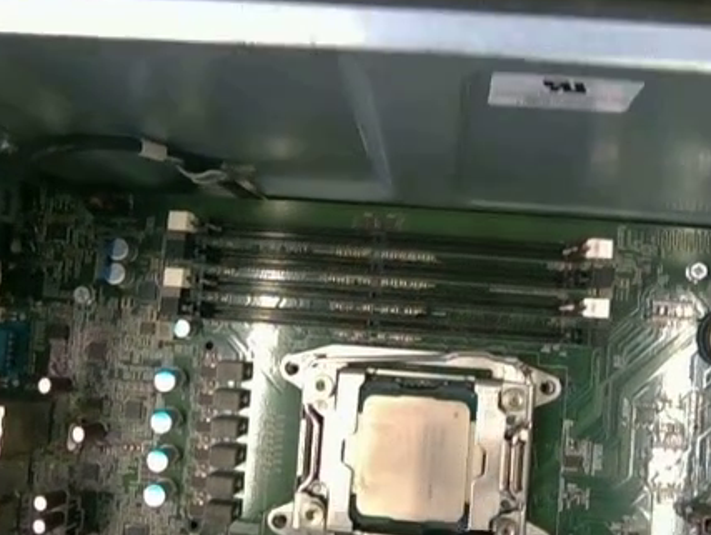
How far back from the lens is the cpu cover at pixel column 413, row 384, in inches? It's 9.3 inches away.
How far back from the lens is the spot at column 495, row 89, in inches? It's 5.5 inches away.
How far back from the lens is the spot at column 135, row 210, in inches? It's 10.3 inches away.
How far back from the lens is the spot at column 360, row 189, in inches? It's 9.2 inches away.
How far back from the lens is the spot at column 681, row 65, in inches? It's 3.8 inches away.
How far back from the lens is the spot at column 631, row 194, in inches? It's 8.2 inches away.
